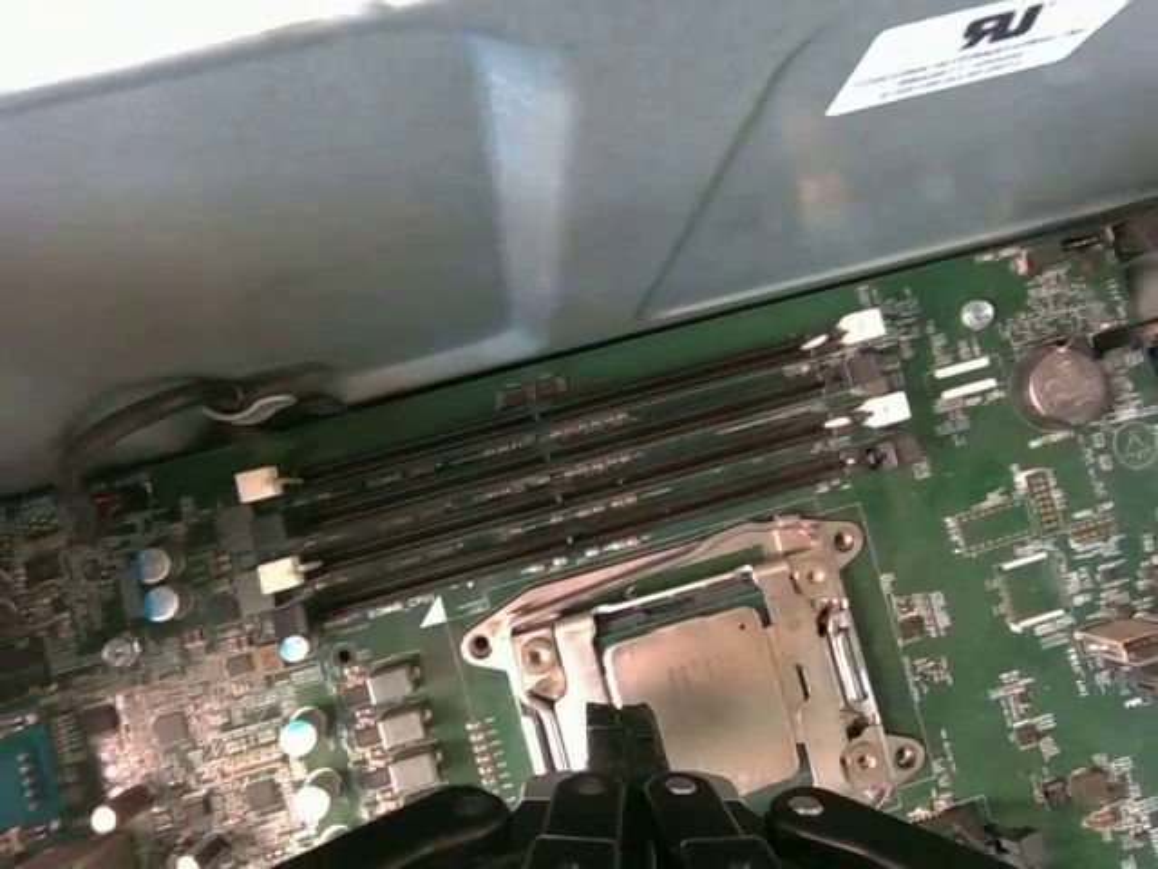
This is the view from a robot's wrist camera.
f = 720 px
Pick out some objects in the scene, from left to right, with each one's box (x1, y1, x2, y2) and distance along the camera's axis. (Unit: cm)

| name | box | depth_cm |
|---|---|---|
| green computer motherboard | [0, 228, 1158, 869] | 18.2 |
| cylindrical capacitor | [90, 784, 154, 835] | 15.7 |
| cylindrical capacitor | [101, 634, 141, 670] | 16.7 |
| cylindrical capacitor | [132, 547, 183, 585] | 16.2 |
| cylindrical capacitor | [141, 585, 188, 623] | 16.2 |
| cylindrical capacitor | [279, 706, 327, 759] | 16.2 |
| cylindrical capacitor | [279, 635, 311, 664] | 16.3 |
| black RAM slot | [291, 377, 827, 534] | 17.1 |
| cylindrical capacitor | [293, 768, 342, 826] | 16.1 |
| black RAM slot | [302, 416, 831, 568] | 17.2 |
| black RAM slot | [309, 445, 888, 619] | 17.0 |
| silver screw | [521, 639, 555, 675] | 16.8 |
| silver screw | [789, 795, 823, 816] | 10.4 |
| silver screw | [961, 299, 995, 331] | 18.6 |

